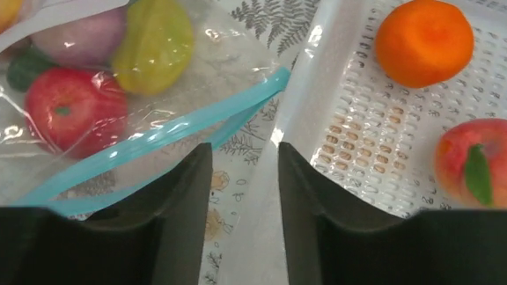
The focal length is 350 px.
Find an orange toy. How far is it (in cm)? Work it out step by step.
Location: (423, 40)
Edges: (409, 2), (438, 83)
Span in the image = √((438 − 409)² + (83 − 2)²) = 86 px
Actual span ≈ 7.0 cm
Depth = focal length × actual span ÷ span in the image = 350 × 7.0 ÷ 86 = 28.5 cm
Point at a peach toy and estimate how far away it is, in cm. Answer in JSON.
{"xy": [485, 164], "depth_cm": 24.0}
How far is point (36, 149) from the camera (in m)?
0.311
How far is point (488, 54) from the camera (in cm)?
33.0
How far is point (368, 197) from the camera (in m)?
0.303
